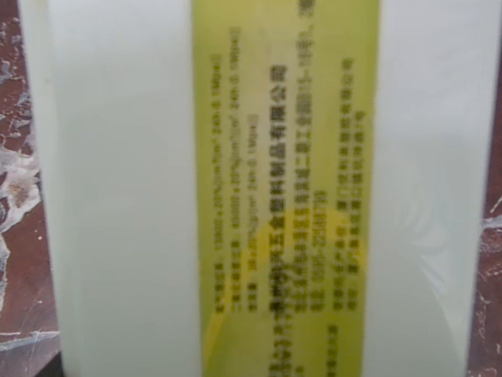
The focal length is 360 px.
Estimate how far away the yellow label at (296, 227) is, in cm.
6.4
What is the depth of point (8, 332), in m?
0.171
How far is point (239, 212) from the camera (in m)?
0.063
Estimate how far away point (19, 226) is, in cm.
16.3
